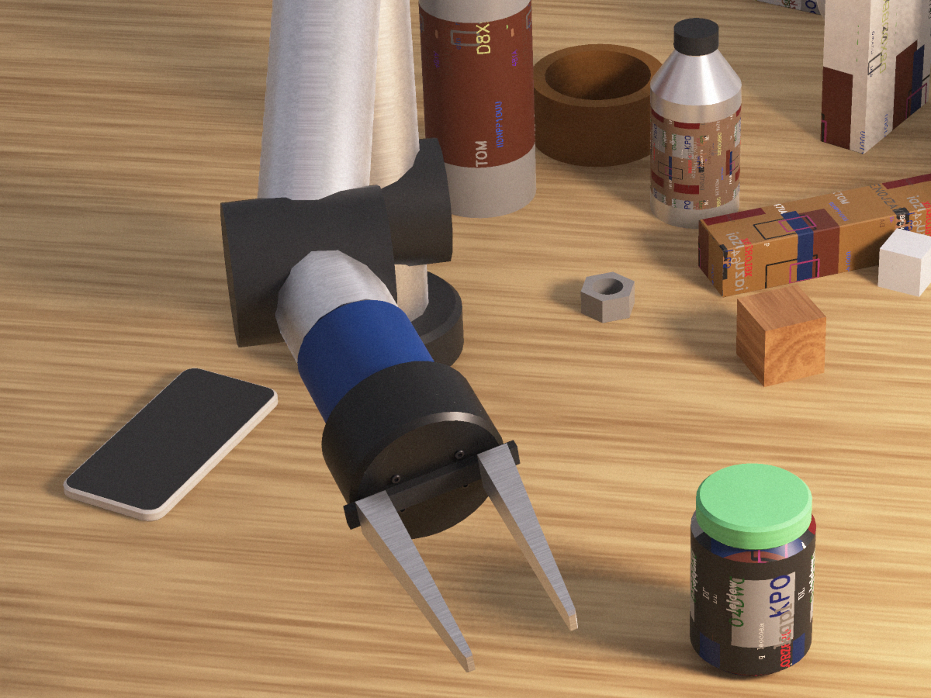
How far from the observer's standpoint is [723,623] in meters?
1.52

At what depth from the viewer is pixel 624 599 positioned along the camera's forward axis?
1.61 metres

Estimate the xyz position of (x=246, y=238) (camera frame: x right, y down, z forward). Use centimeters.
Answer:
(-11.5, -5.8, 149.5)

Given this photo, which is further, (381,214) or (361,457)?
(381,214)

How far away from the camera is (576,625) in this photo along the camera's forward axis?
1.33 meters

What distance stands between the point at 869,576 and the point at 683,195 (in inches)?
15.82

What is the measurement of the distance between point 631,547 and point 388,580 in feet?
0.47

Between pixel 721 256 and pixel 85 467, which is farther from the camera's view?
pixel 721 256

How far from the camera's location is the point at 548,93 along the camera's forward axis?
201.6 cm

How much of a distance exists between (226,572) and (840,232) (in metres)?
0.49

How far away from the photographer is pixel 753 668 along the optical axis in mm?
1536

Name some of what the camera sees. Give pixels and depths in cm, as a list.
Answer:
- phone (171, 444): 173.7 cm

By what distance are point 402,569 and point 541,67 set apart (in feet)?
2.49

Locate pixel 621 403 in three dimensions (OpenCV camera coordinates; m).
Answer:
(0.097, 0.034, 1.771)

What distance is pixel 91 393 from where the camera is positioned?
1.80m

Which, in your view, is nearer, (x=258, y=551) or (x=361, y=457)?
(x=361, y=457)

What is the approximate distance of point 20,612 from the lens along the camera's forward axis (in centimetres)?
161.7

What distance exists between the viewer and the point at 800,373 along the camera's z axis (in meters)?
1.79
